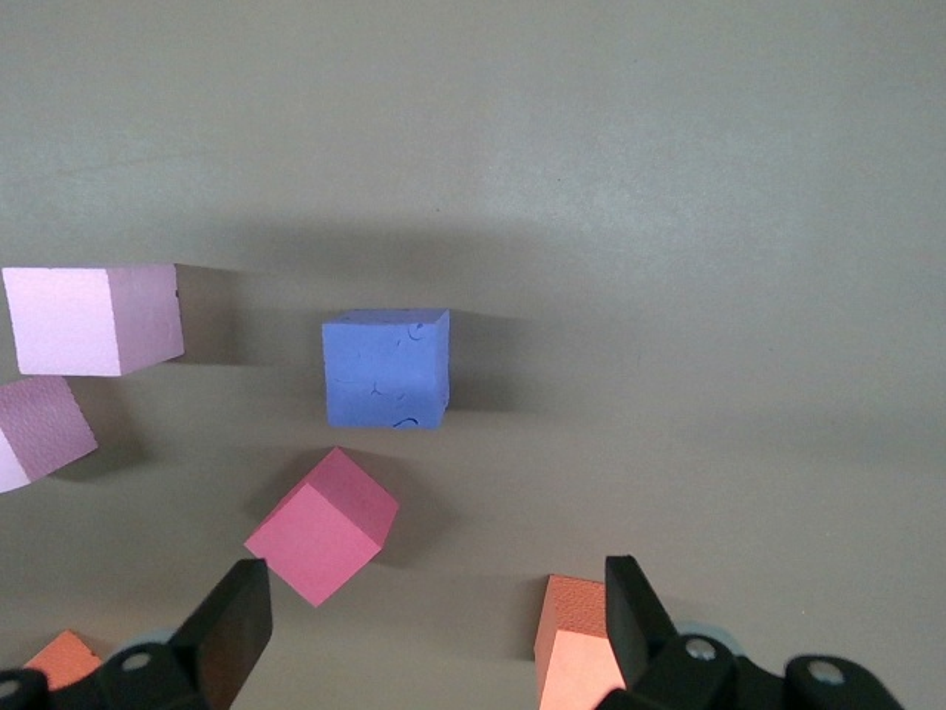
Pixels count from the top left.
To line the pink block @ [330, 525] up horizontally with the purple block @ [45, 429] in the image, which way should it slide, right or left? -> left
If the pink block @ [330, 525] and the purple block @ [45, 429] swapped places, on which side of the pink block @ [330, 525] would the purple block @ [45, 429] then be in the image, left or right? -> right
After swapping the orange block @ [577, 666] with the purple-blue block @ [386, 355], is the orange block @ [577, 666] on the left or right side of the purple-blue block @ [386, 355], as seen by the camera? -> left
